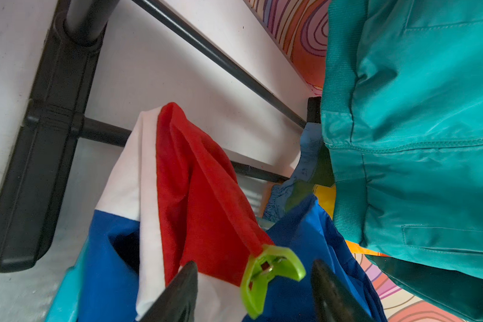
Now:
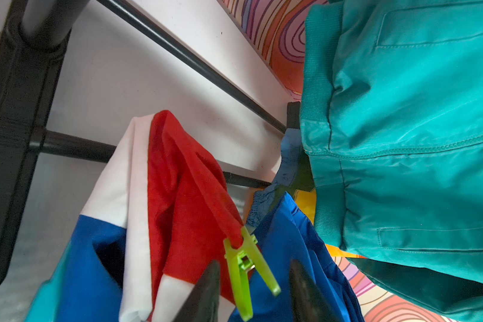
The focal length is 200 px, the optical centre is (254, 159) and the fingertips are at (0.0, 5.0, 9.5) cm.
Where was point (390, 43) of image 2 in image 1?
[421, 25]
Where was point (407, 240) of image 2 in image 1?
[435, 239]
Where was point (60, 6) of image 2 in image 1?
[97, 2]
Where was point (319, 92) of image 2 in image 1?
[341, 81]
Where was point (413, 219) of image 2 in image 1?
[443, 218]
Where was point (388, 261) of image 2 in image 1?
[413, 260]
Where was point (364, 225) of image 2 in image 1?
[387, 221]
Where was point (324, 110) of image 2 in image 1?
[346, 100]
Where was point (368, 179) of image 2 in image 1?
[393, 174]
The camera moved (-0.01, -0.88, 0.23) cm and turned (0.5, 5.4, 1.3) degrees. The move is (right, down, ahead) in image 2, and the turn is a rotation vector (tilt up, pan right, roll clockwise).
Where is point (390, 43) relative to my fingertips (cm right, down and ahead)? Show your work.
In image 1: (421, 25)
Lens distortion: small
With the camera's turn undone = (421, 25) rotated by (-0.5, -5.4, -1.3) degrees = (388, 33)
Disparity in y = 33 - 43 = -10 px
Pixels from centre = 33 - 159 = -126 px
Depth = (focal length × move down - pixels from centre × move ahead) / disparity = (200 × (-0.88) - (-126) × 0.23) / (-10) = (-176 - (-28.98)) / (-10) = -147.02 / (-10) = 14.7 cm
Right of the camera ≈ 10.1 cm
Down from the camera ≈ -8.0 cm
From the fingertips = (right, down, depth) - fingertips = (10.1, -8.0, 14.7) - (0.0, 5.0, 9.5) = (10.1, -13.0, 5.2) cm
Would the fingertips close on that exact spot? no
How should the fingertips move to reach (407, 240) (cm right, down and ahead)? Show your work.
In image 1: (435, 239)
Lens distortion: small
With the camera's turn undone = (435, 239) rotated by (-0.5, -5.4, -1.3) degrees = (405, 231)
Disparity in y = 231 - 240 = -9 px, too small to triangulate
Depth ≈ 22.9 cm
Right of the camera ≈ 17.5 cm
Down from the camera ≈ 8.8 cm
From the fingertips = (right, down, depth) - fingertips = (17.5, 8.8, 22.9) - (0.0, 5.0, 9.5) = (17.5, 3.8, 13.4) cm
Would the fingertips close on that exact spot? no
